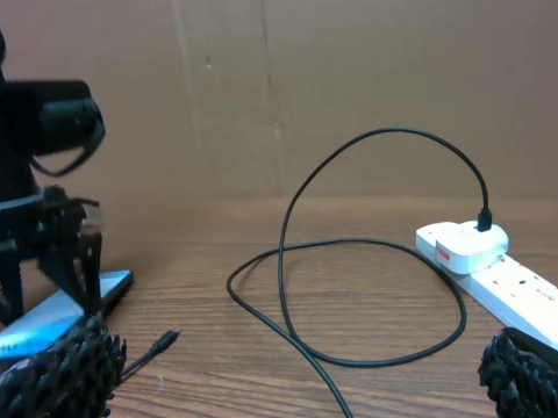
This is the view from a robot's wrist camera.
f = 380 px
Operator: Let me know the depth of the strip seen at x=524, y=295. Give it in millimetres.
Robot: 330
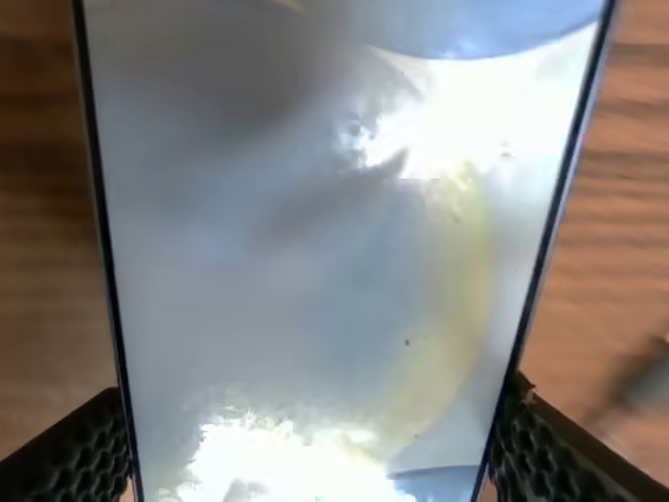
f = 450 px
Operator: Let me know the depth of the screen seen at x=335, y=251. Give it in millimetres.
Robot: 73
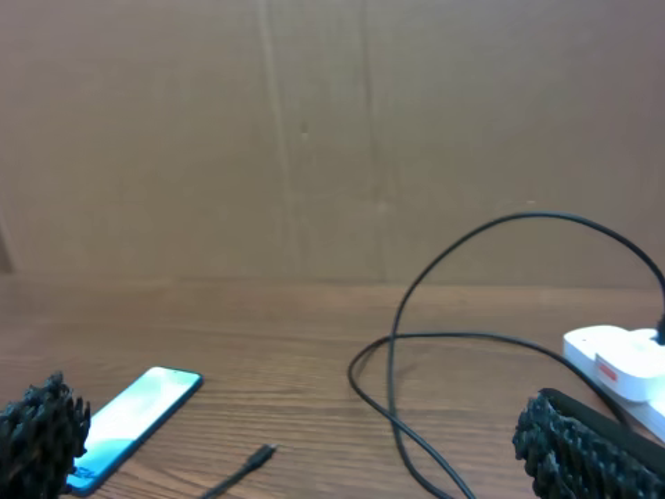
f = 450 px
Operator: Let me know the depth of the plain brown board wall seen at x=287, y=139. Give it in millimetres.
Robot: 644
